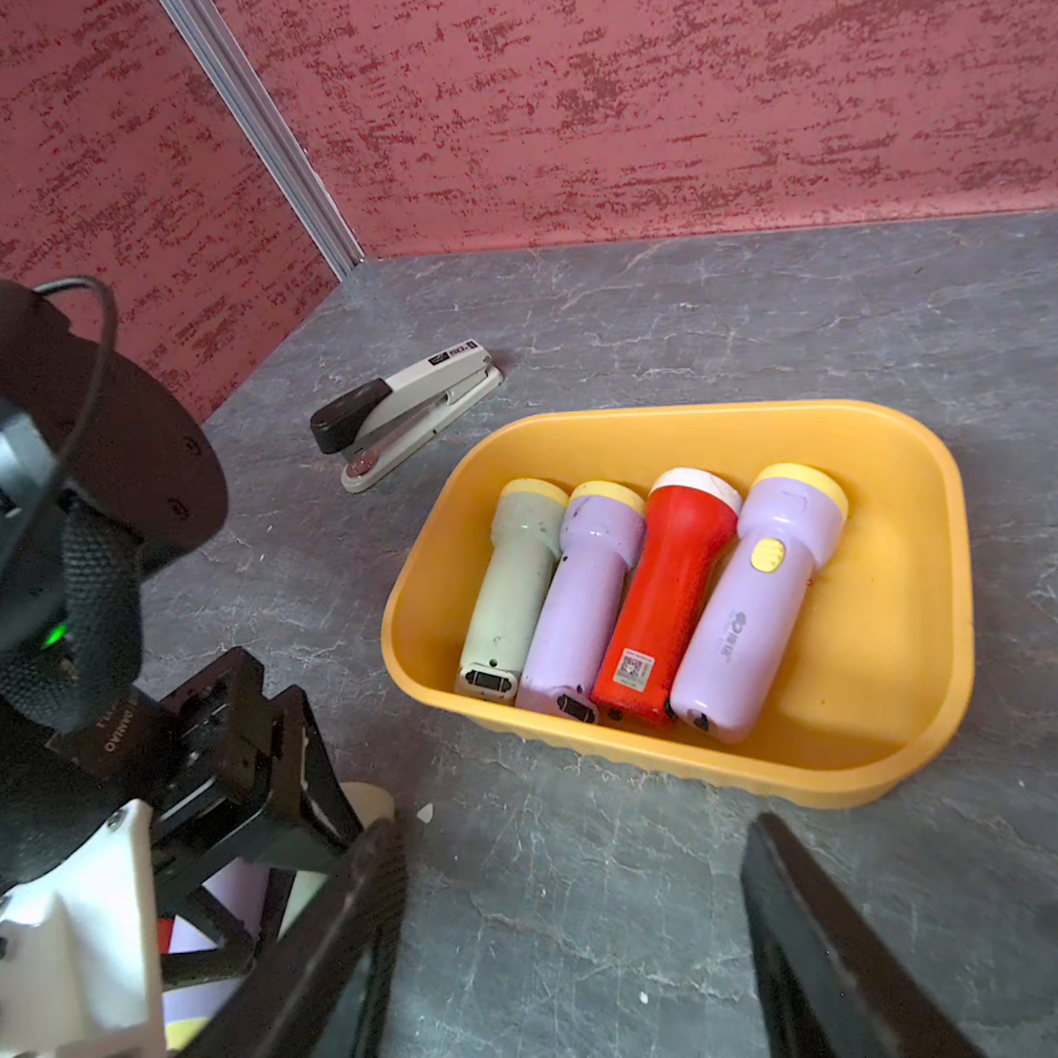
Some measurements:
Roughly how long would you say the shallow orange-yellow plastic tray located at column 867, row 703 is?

24.7 centimetres.

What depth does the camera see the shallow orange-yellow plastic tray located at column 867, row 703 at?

25.2 centimetres.

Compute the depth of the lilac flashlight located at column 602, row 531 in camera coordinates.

30.4 centimetres.

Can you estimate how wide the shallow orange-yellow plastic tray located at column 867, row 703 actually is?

16.7 centimetres.

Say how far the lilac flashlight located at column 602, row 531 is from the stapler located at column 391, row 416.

23.5 centimetres.

